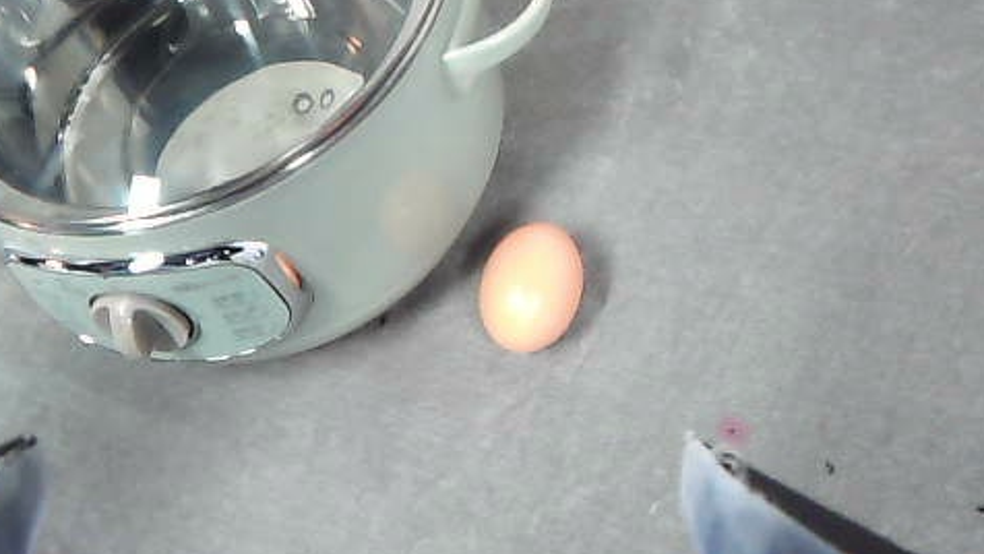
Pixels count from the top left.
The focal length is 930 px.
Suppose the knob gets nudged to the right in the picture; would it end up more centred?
yes
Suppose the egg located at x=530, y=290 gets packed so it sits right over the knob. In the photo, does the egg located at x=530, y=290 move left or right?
left
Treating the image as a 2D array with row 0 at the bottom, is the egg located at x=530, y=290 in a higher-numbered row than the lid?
no
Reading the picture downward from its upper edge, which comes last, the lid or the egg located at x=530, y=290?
the egg
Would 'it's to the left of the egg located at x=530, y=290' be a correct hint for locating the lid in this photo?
yes
